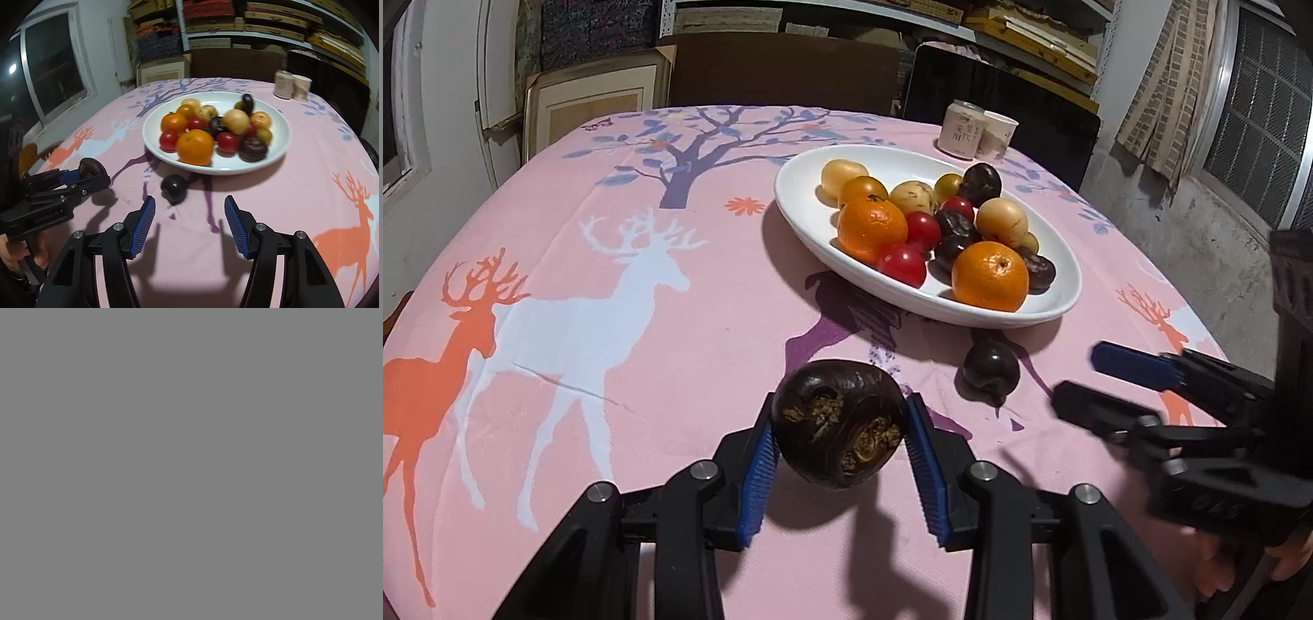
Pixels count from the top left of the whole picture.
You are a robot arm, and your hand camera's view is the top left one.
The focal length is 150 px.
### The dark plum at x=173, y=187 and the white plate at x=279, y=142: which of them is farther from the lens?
The white plate.

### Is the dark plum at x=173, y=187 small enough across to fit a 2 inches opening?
Yes.

